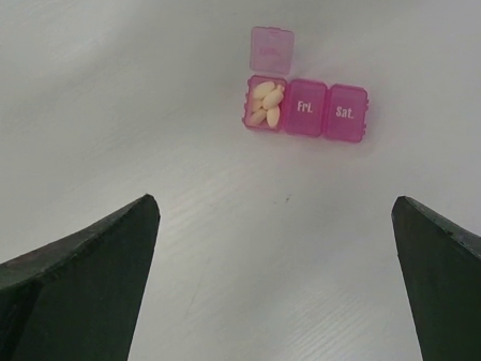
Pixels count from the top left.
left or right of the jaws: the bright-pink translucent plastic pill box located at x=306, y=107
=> right
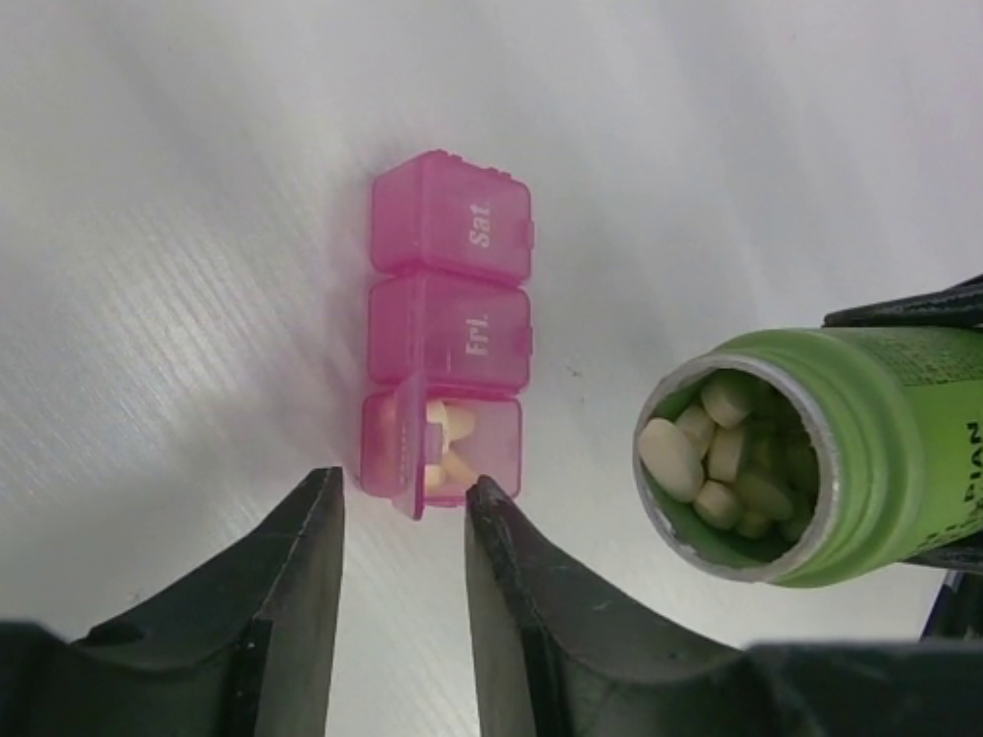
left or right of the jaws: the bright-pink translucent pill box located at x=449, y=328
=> right
